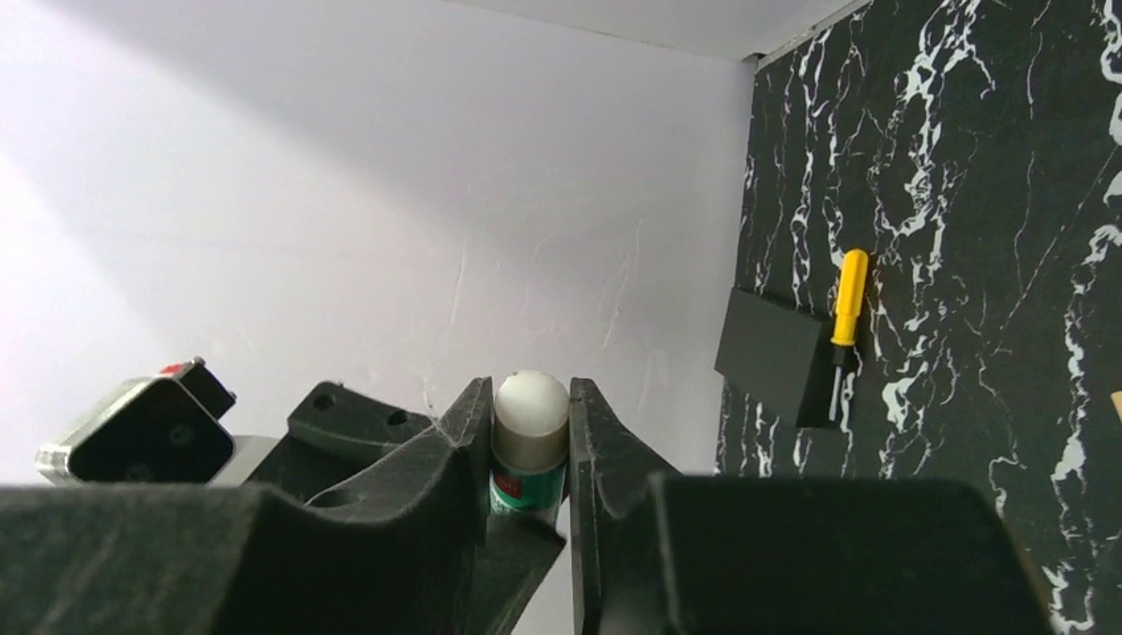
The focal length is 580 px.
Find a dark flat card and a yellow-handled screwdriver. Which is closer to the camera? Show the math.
Dark flat card: pixel (773, 355), depth ≈ 56.3 cm
Yellow-handled screwdriver: pixel (842, 323), depth ≈ 49.1 cm
Compare the depths: 49.1 < 56.3
Closer to the camera: yellow-handled screwdriver
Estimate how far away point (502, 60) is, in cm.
65.8
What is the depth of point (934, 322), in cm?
42.0
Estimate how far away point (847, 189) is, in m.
0.519
